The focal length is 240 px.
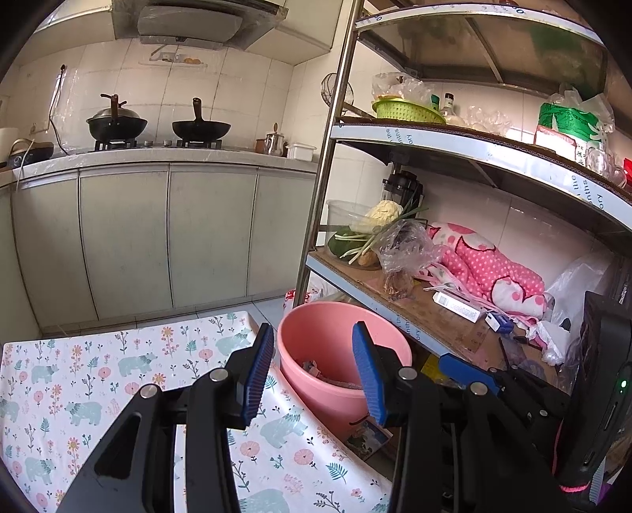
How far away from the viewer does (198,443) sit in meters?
0.046

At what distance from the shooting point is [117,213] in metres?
0.696

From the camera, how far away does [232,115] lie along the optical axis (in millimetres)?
1272

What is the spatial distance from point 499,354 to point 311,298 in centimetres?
79.0

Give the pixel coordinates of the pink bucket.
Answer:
(395, 347)

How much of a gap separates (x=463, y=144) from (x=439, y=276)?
38.0 cm

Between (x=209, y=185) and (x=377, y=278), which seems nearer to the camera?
(x=377, y=278)

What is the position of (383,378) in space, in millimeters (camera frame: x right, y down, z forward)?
(25, 39, 78)

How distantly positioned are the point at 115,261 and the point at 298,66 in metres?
1.667

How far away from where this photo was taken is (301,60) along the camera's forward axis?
1.217 meters

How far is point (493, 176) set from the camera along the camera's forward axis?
477 millimetres

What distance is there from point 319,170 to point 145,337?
60.1 centimetres

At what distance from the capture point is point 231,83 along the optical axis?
1.158m

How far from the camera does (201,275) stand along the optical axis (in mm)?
1048

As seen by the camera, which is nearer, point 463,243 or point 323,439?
point 323,439

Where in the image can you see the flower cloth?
(79, 379)

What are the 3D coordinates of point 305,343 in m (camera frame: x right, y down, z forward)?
(-0.018, 0.148, 0.465)

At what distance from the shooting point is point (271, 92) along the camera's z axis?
133.9cm

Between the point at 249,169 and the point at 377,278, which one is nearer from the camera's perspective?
the point at 377,278
